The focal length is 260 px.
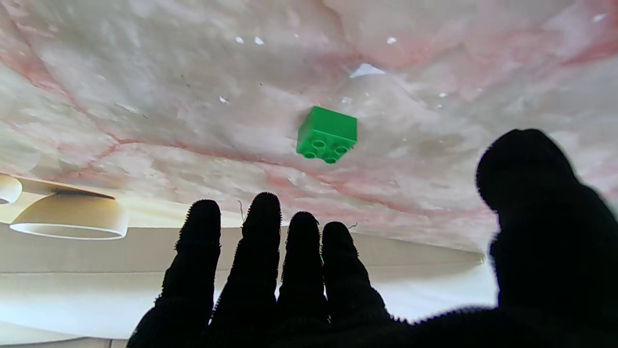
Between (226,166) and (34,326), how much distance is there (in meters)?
0.245

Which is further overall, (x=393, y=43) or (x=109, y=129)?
(x=109, y=129)

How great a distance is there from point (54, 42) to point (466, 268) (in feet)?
1.933

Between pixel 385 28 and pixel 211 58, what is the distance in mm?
93

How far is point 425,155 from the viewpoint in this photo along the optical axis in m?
0.214

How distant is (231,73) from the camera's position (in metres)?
0.156

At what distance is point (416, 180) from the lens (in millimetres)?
252

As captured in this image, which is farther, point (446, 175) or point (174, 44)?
point (446, 175)

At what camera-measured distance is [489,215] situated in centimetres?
31.5

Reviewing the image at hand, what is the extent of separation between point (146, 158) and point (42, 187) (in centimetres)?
19.8

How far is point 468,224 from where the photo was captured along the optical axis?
350 mm

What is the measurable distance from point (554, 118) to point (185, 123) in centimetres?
25.2

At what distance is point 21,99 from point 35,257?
0.174 meters

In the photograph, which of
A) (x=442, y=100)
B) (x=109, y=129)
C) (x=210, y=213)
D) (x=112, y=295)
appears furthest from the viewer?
(x=112, y=295)

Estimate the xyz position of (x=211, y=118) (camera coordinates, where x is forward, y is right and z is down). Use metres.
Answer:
(0.198, -0.067, -0.041)

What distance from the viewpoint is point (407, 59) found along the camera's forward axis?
0.135m

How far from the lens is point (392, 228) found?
39.7cm

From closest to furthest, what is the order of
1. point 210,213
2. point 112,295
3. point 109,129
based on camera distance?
1. point 210,213
2. point 109,129
3. point 112,295

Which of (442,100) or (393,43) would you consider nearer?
(393,43)

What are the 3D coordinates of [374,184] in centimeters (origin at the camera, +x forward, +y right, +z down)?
(27.2, 7.6, 1.2)

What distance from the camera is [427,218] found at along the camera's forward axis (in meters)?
0.343

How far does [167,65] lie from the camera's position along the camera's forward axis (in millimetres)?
155

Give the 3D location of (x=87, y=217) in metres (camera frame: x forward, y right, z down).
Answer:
(0.318, -0.260, 0.053)
